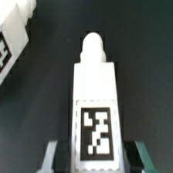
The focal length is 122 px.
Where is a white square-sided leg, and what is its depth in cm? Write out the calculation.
Position in the image: (96, 85)
Edges: (72, 102), (117, 102)
Size in pixels = 117 - 72 = 45 px
Physical size ≈ 2.7 cm
Depth = focal length * physical size / size in pixels = 122 * 2.7 / 45 = 7.3 cm
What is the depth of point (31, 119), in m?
0.113
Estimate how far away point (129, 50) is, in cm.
13.9
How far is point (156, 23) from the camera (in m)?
0.153
